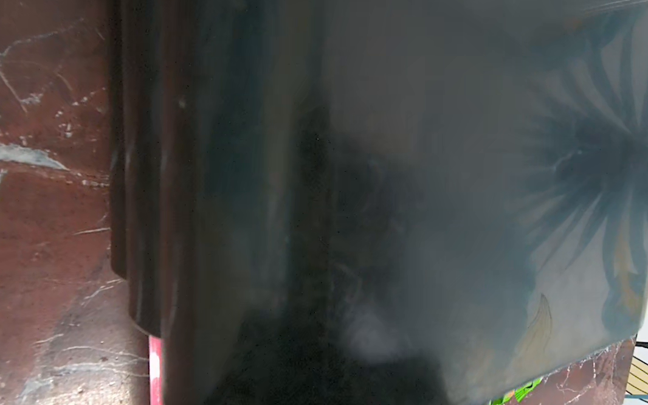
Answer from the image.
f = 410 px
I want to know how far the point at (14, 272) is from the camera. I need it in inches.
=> From the viewpoint of this photo, the point at (14, 272) is 8.0 in away.
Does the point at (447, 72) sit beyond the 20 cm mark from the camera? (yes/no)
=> No
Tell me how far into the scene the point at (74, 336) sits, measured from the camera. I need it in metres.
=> Looking through the camera, the point at (74, 336) is about 0.219 m away.
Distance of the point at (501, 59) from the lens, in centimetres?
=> The estimated depth of the point at (501, 59) from the camera is 11.2 cm.
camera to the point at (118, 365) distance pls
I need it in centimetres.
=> The range from the camera to the point at (118, 365) is 23.2 cm.
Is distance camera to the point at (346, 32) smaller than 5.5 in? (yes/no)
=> Yes
